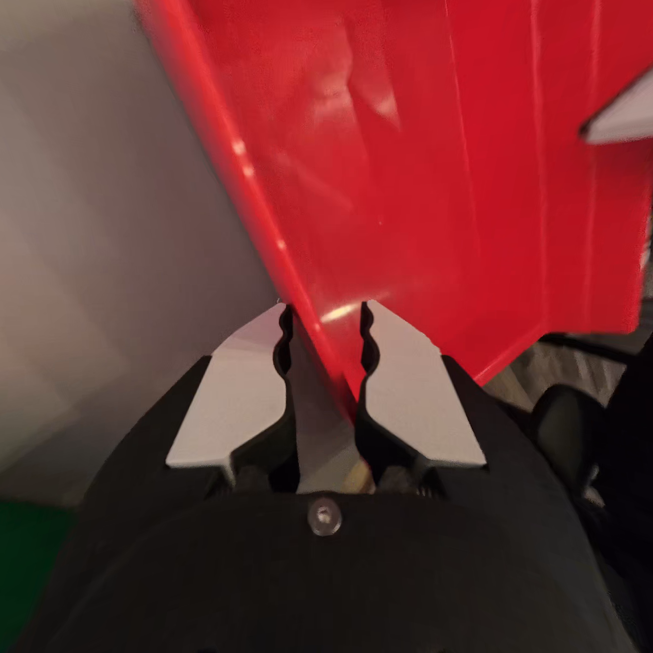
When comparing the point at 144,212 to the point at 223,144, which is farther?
the point at 144,212

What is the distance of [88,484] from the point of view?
0.162 metres

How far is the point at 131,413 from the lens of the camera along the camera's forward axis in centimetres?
16.2

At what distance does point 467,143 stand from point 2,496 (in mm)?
372

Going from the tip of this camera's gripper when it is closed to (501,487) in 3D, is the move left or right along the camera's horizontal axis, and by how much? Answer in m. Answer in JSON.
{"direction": "right", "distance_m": 0.036}

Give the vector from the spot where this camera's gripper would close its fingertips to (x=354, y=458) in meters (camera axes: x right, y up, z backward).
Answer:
(0.026, -0.132, -0.110)

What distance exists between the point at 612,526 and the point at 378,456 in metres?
0.434

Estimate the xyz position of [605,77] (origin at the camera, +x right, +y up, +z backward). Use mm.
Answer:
(151, 135, -148)

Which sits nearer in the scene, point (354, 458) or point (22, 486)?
point (22, 486)

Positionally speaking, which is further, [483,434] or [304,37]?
[304,37]

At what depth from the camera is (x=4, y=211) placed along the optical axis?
0.392 feet

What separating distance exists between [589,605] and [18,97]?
0.750 ft

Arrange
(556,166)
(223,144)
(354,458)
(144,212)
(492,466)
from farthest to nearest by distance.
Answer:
(354,458)
(556,166)
(144,212)
(223,144)
(492,466)

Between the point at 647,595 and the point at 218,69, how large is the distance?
536 mm

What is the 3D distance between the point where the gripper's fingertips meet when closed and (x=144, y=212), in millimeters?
106

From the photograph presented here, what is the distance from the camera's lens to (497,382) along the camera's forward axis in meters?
1.594

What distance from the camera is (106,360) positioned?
150 millimetres

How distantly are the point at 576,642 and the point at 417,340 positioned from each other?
72mm

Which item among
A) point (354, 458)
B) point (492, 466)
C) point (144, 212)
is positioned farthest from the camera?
point (354, 458)

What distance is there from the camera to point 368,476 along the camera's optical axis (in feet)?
0.873

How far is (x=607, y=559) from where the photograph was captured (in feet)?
0.942

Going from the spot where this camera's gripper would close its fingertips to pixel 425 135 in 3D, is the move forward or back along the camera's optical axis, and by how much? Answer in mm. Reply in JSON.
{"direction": "forward", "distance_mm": 57}

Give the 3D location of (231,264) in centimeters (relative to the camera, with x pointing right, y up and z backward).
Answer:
(-5.7, 3.7, -16.5)

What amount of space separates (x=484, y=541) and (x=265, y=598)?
0.036 m

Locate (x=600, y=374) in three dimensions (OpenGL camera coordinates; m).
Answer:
(2.203, -0.384, -2.200)

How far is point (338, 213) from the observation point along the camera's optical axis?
183 millimetres

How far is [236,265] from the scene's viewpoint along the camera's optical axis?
0.166 metres
